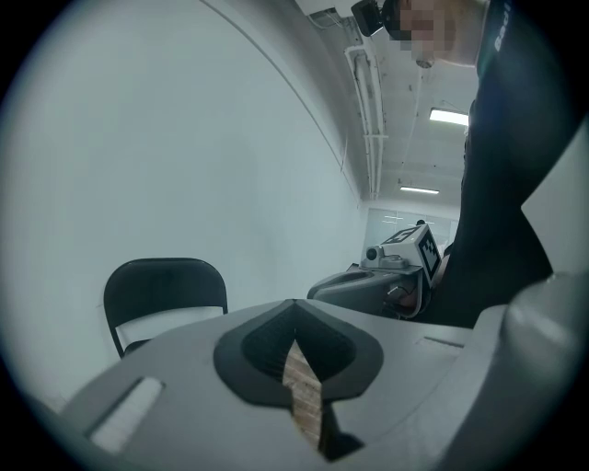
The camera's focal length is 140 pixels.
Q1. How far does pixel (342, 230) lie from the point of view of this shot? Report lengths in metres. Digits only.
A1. 2.442

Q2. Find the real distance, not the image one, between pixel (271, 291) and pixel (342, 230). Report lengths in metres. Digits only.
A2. 1.896

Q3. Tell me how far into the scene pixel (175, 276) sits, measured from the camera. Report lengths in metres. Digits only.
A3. 0.387

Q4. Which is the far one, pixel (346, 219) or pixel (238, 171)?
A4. pixel (346, 219)

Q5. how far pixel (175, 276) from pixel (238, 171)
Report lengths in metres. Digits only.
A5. 0.493

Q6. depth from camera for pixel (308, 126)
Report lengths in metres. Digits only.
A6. 0.975

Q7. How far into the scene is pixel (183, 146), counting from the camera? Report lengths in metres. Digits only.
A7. 0.363

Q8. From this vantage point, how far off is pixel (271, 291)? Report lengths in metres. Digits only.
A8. 0.929

